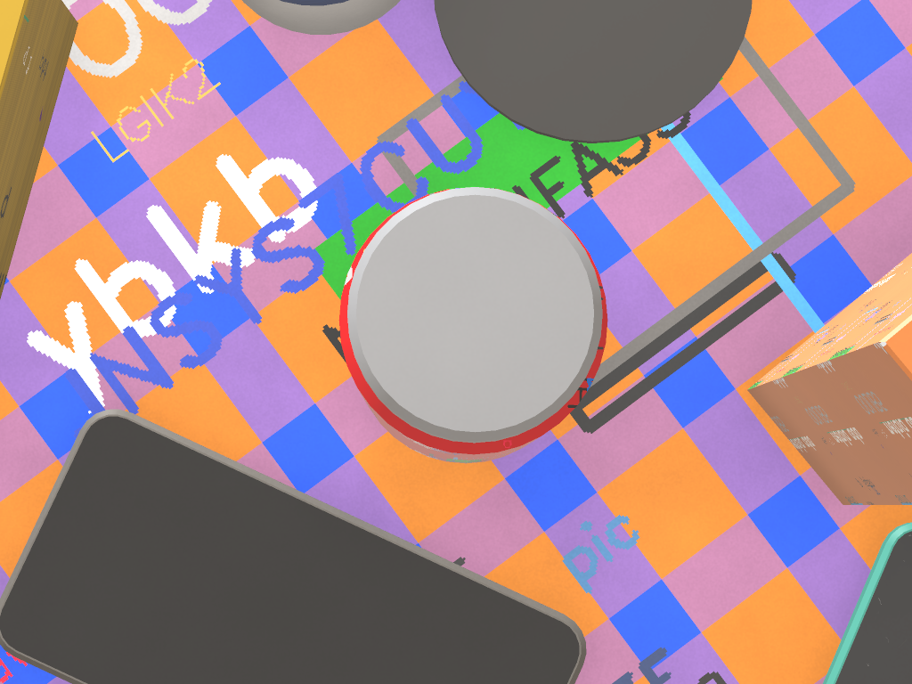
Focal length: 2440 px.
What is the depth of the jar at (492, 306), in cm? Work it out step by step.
Real span ≈ 6.1 cm
Edge pixels: (361, 394), (584, 246)
Span in the image = √((584 - 361)² + (394 - 246)²) = 268 px
Depth = focal length · real span / span in the image = 2440 · 6.1 / 268 = 55.5 cm
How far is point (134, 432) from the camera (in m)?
0.662
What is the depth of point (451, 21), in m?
0.675
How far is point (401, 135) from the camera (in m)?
0.677
